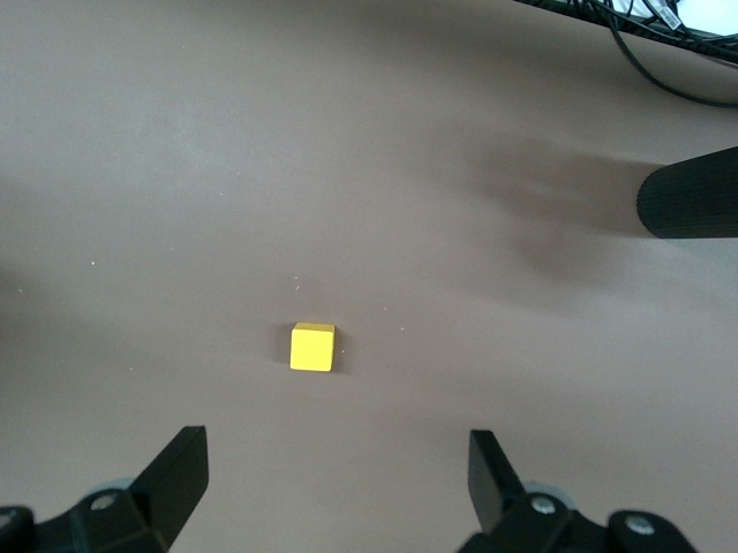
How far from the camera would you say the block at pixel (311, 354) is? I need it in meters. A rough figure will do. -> 0.54 m
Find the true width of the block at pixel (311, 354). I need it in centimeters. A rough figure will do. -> 5 cm
